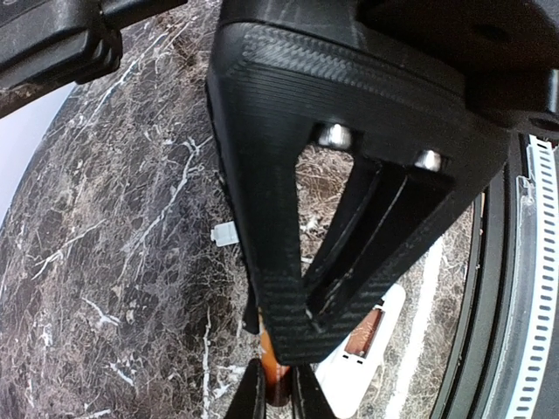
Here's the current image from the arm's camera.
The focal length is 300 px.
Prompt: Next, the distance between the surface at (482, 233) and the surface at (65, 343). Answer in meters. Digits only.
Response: 0.515

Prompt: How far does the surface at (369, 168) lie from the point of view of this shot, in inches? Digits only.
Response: 3.3

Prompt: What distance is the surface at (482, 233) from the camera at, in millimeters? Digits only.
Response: 265

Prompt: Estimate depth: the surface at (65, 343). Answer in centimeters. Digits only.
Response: 29.7

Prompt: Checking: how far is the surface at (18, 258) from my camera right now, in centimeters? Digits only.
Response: 36.0

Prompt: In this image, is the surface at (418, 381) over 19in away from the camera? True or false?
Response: false

